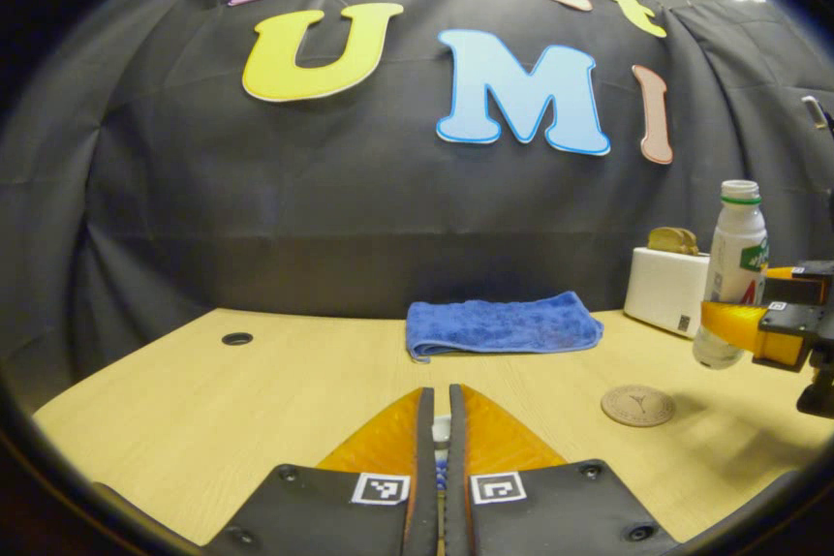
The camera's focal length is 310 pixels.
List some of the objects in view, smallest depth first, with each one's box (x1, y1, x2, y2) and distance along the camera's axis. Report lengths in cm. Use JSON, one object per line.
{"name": "round wooden coaster", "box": [602, 386, 675, 427], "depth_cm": 25.0}
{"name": "white toaster", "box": [624, 247, 709, 339], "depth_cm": 47.7}
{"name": "yellow letter U", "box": [242, 3, 403, 102], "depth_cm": 49.4}
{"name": "blue towel", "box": [406, 292, 603, 362], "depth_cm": 50.5}
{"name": "blue letter M", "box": [436, 29, 610, 155], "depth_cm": 54.5}

